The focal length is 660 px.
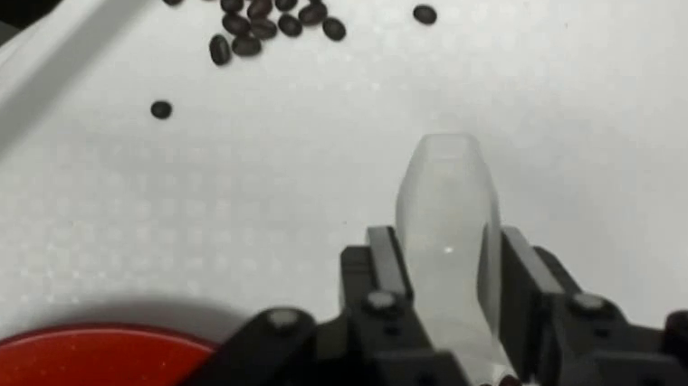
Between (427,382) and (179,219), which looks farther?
(179,219)

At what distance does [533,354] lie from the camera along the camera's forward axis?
14.3 centimetres

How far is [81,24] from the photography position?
271mm

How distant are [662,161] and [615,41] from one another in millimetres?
54

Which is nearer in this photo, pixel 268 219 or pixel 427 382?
pixel 427 382

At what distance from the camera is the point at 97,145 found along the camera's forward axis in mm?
287

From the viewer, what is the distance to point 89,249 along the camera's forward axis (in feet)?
0.951

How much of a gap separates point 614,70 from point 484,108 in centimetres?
5.5

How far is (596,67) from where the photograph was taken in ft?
0.919

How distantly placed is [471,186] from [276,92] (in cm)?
12.9

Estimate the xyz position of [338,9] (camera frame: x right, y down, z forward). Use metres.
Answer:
(-0.003, -0.078, 0.282)

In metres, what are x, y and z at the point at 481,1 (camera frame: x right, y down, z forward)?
(0.057, -0.080, 0.281)

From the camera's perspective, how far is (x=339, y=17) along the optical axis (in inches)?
11.13

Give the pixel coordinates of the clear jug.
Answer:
(447, 208)

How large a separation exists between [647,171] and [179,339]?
0.205 metres

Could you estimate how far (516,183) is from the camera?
283 mm

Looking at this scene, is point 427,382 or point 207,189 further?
point 207,189

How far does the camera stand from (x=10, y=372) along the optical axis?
27.0cm
